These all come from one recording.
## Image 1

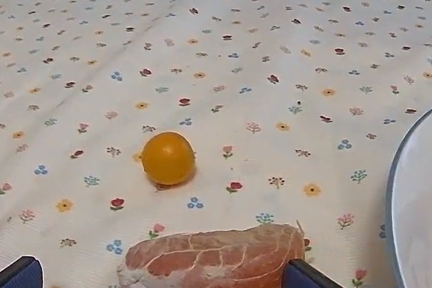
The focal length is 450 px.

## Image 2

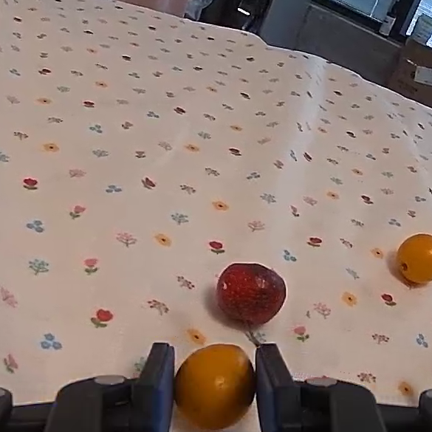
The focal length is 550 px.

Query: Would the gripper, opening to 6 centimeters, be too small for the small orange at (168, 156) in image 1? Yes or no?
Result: No
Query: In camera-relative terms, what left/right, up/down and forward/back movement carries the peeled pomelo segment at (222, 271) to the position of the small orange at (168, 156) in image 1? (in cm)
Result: 1.8 centimeters to the left, 4.0 centimeters up and 5.7 centimeters forward
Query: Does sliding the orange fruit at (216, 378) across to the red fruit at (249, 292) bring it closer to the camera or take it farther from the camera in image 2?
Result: Farther
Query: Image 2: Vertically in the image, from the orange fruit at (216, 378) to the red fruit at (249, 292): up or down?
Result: Up
